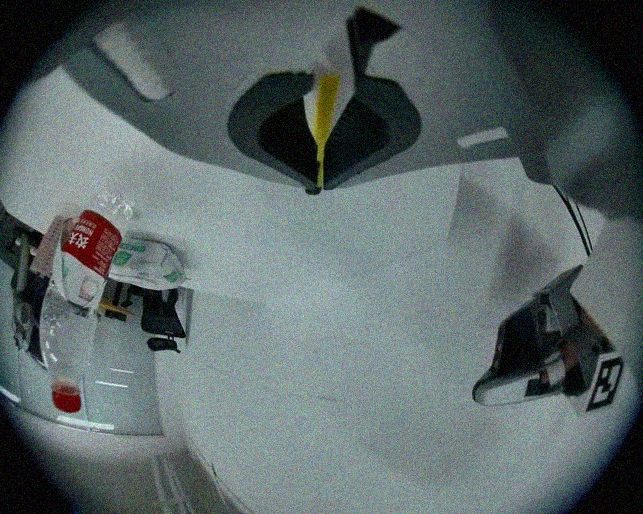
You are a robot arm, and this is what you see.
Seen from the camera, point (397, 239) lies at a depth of 10.8in.
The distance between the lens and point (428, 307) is 10.7in.
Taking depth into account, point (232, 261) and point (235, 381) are 25.7in apart.
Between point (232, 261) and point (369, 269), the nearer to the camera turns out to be point (232, 261).
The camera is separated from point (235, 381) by 21.0in.
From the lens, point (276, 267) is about 12.6in away.
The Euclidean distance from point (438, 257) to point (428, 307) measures 4.5in.
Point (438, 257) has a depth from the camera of 11.4in.
